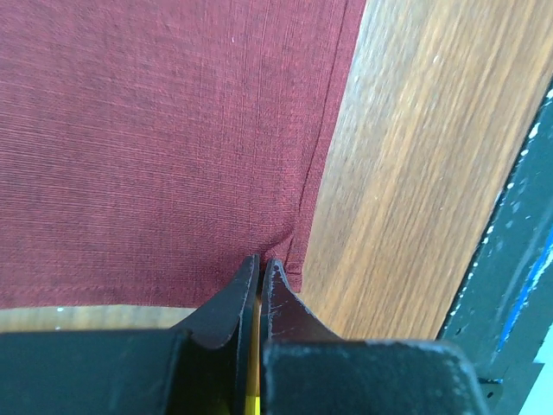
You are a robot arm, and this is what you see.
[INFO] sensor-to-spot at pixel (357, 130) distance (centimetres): 18
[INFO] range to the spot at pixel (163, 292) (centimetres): 17
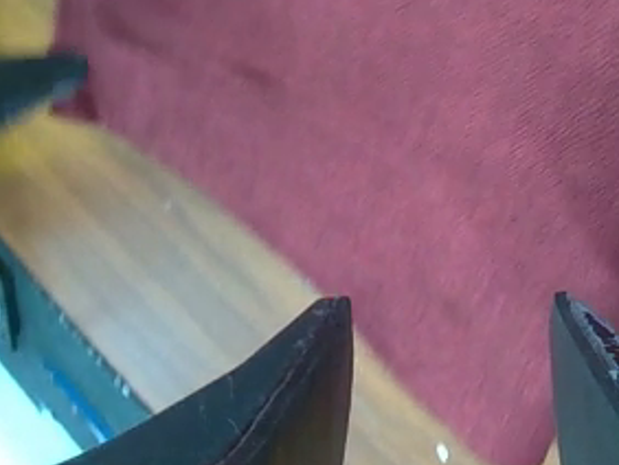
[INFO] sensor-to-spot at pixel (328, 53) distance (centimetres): 24
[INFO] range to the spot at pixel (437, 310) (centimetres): 24
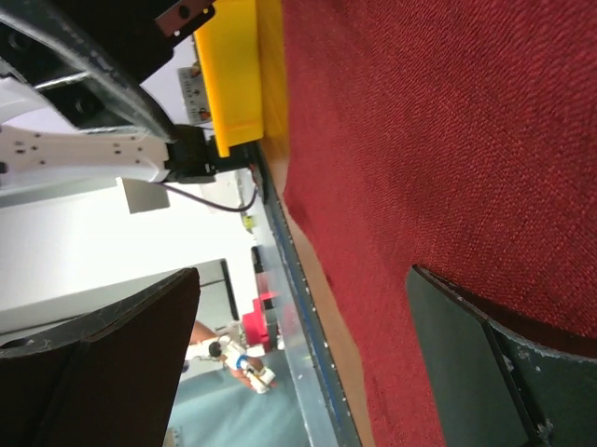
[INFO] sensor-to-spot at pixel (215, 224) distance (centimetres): 298
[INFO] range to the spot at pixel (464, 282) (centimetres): 12
